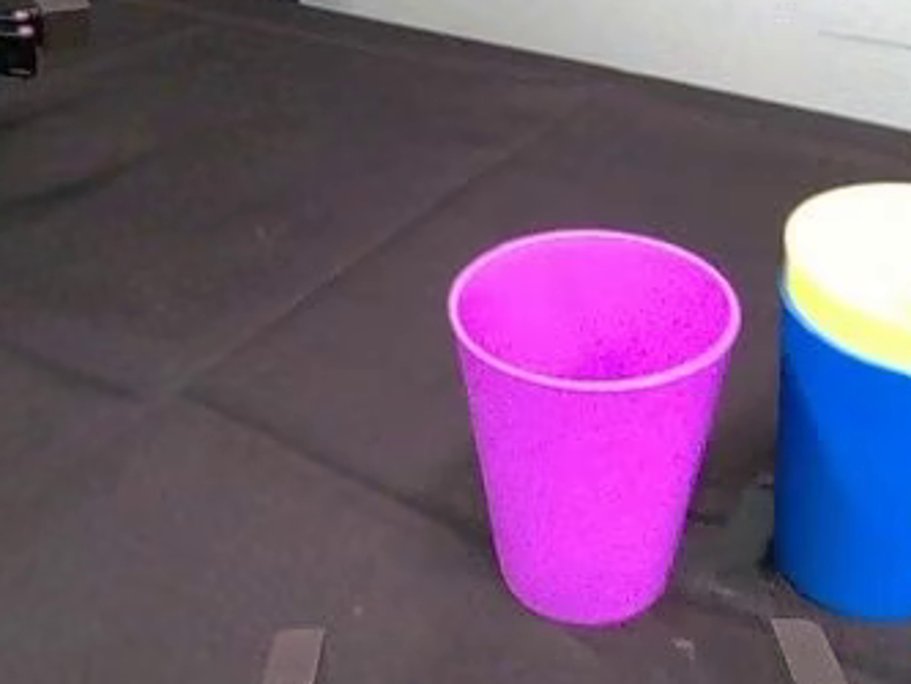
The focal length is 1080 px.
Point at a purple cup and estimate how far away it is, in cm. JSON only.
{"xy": [592, 335], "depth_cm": 27.6}
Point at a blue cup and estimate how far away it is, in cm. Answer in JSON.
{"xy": [895, 461], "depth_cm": 23.0}
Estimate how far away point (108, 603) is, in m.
0.274
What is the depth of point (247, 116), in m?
0.541
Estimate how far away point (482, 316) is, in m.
0.257
